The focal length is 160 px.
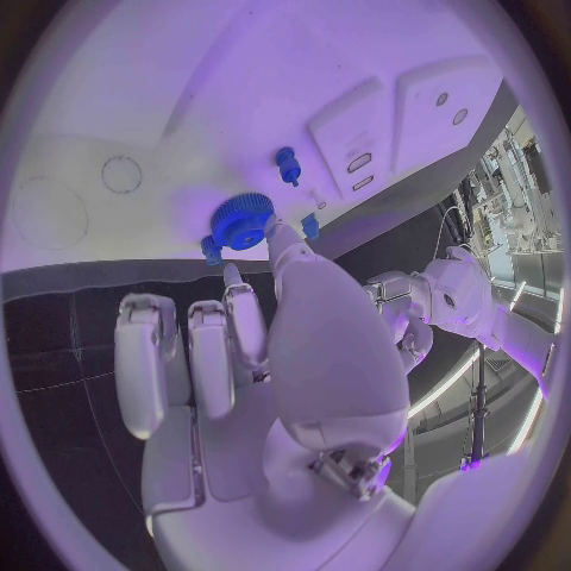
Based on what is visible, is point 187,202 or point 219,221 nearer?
point 187,202

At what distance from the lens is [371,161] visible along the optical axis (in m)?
0.12

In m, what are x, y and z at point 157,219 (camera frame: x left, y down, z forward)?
(0.092, -0.040, 0.096)

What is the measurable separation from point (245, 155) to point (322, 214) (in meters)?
0.15

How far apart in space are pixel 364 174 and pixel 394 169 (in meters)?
0.05

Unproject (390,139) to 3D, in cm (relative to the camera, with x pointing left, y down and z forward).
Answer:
(-9.5, -10.0, 9.6)

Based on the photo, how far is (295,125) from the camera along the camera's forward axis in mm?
77

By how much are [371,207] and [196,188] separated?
0.887 feet

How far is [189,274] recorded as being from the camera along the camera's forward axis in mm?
221

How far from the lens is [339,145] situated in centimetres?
9.3

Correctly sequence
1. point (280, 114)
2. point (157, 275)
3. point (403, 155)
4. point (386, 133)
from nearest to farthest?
point (280, 114)
point (386, 133)
point (403, 155)
point (157, 275)

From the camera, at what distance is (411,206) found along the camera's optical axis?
308 millimetres

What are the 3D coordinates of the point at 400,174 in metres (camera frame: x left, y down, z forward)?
(-0.155, -0.115, 0.154)

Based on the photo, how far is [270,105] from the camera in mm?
61

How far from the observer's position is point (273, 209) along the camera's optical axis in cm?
13.7

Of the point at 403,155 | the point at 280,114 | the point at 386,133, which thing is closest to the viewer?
the point at 280,114

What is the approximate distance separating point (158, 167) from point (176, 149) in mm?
14

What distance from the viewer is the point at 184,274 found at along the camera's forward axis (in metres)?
0.21

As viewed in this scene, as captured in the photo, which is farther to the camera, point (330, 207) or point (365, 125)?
point (330, 207)

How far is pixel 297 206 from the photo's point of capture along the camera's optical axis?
0.17m

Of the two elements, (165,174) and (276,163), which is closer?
(165,174)

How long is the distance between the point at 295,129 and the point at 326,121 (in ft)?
0.06
